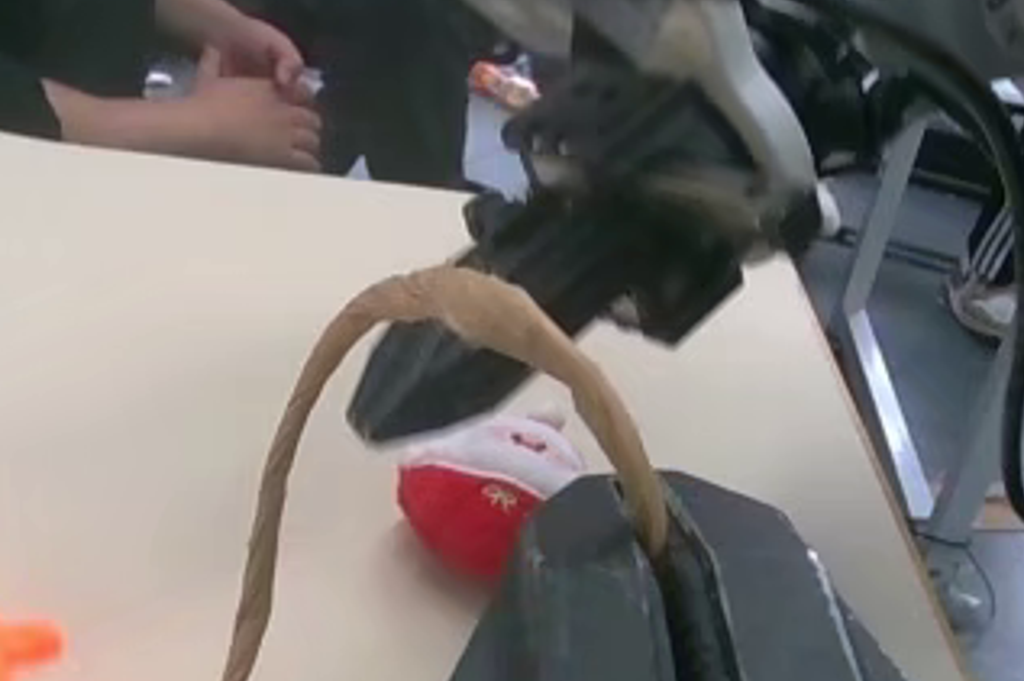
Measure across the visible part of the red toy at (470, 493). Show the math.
Physical span ≈ 5.2 cm
Opposite edges: (430, 544), (533, 417)
Span in the image = sqrt((533 - 430)^2 + (544 - 417)^2) = 164 px
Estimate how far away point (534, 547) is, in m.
0.080
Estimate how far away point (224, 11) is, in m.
0.969
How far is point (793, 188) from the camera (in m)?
0.294
